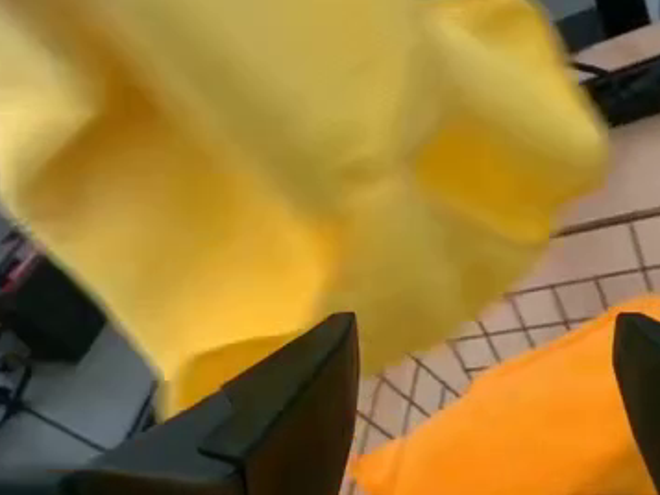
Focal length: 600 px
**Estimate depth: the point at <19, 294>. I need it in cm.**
Looks like 250.2 cm.

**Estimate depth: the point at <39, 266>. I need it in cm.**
Looks like 257.9 cm.

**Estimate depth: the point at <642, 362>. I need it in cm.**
Looks like 9.0 cm.

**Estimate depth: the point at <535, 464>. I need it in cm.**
Looks like 26.7 cm.

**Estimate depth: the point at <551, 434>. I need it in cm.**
Looks like 27.0 cm.

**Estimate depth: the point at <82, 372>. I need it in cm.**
Looks like 255.3 cm.

